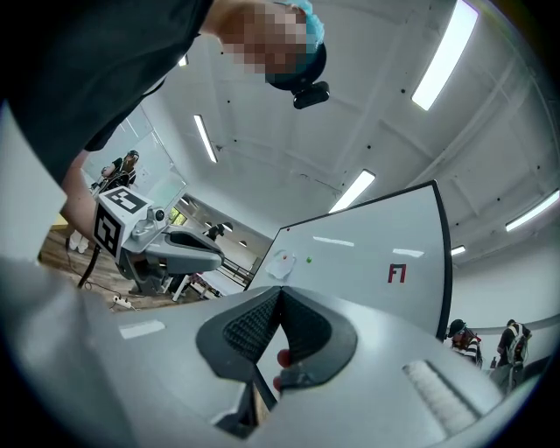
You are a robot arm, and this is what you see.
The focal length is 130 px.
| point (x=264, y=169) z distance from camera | 11.8ft |
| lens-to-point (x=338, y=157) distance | 8.0ft |
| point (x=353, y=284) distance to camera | 1.3ft |
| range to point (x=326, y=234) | 2.2ft |
